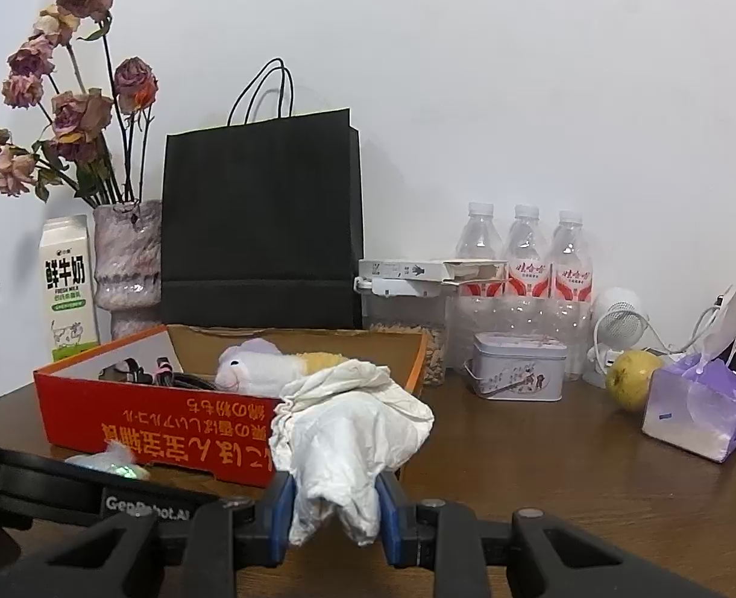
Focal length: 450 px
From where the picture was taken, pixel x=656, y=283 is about 0.566 meters away.
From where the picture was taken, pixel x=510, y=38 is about 0.557 meters away.
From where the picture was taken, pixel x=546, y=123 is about 0.566 meters away.
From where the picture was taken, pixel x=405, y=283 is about 0.501 meters away.
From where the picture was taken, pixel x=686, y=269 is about 0.555 meters away.
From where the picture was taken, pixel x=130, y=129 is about 0.491 meters away.
